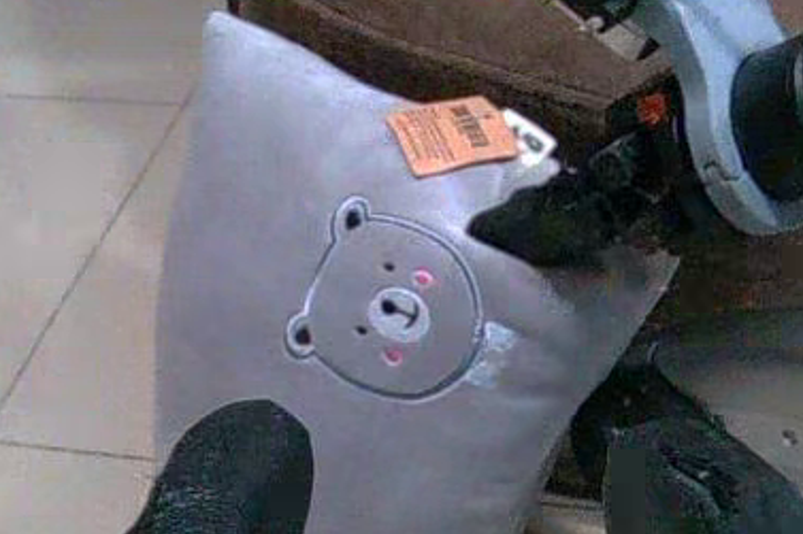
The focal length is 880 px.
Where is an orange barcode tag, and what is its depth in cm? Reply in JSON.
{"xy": [450, 135], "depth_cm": 38.4}
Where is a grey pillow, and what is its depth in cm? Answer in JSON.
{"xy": [326, 290], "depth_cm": 39.4}
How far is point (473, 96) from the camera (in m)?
0.402
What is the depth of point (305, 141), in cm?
40.3
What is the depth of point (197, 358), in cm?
45.1
